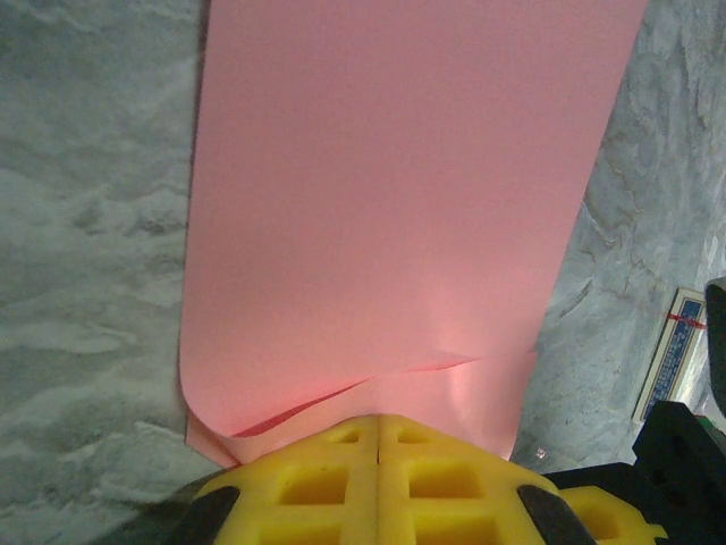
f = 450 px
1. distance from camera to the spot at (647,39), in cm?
Approximately 13.7 cm.
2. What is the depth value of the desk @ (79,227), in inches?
I'd say 1.9 in.
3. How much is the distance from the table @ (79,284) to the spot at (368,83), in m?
I'd say 0.048 m.
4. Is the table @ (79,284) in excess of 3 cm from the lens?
yep
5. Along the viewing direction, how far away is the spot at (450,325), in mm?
The spot at (450,325) sits about 102 mm away.
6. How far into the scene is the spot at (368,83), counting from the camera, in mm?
Looks like 68 mm.
